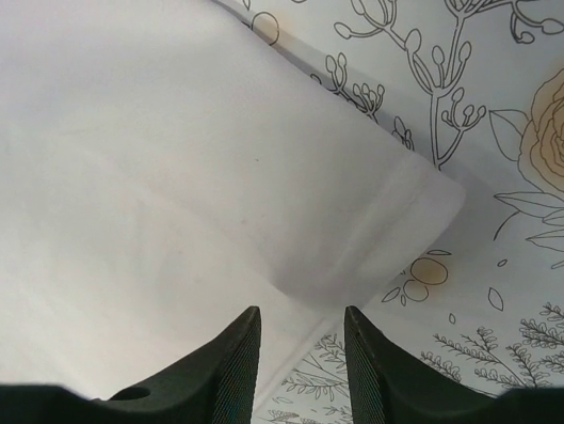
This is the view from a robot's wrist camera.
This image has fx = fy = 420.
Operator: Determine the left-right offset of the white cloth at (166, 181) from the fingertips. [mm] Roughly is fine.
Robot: Looks like 55 mm to the left.
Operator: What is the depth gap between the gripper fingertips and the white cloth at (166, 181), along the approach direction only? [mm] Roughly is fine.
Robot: Looks like 51 mm.
